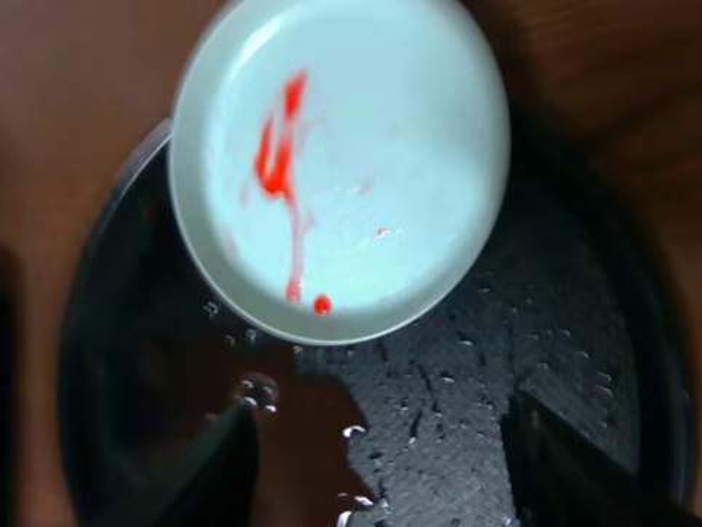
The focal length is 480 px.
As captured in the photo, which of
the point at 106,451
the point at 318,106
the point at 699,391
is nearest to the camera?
the point at 699,391

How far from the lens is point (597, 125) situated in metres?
0.21

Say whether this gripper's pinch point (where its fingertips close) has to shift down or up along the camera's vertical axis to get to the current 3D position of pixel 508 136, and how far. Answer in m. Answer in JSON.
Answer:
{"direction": "up", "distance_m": 0.093}

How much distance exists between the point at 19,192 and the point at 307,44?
0.882ft

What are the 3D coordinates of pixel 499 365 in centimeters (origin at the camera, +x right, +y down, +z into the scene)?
(7.0, 4.8, 22.0)

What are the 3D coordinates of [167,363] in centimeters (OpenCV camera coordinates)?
(-11.4, 6.2, 29.9)

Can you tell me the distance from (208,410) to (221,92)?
0.601ft

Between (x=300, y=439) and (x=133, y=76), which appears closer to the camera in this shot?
(x=300, y=439)

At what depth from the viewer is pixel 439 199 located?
22.8 cm

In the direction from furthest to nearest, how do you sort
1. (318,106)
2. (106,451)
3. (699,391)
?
(106,451), (318,106), (699,391)

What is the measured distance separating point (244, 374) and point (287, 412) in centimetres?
3.4

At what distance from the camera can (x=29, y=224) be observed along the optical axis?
363 mm

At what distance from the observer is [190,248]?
0.28 metres

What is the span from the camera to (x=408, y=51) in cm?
22.8

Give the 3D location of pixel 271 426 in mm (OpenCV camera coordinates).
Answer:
(-44, 91, 267)

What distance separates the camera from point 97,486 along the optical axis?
0.32 metres

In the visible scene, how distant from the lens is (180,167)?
0.28 meters

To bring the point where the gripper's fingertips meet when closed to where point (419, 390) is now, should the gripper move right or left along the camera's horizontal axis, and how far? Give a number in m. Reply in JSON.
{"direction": "right", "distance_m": 0.031}

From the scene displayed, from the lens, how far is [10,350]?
14.22 inches

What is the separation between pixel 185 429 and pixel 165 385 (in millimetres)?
30

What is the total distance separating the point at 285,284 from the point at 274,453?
0.09 metres

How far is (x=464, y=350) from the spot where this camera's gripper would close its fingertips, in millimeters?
142

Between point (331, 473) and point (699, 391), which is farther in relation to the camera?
point (331, 473)

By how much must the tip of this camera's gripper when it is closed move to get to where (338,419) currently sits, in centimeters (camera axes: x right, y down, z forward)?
(-1.0, 4.8, 15.6)

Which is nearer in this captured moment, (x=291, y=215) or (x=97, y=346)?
(x=291, y=215)

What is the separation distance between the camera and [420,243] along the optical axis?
23.3 cm

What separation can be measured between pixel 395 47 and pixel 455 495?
218mm
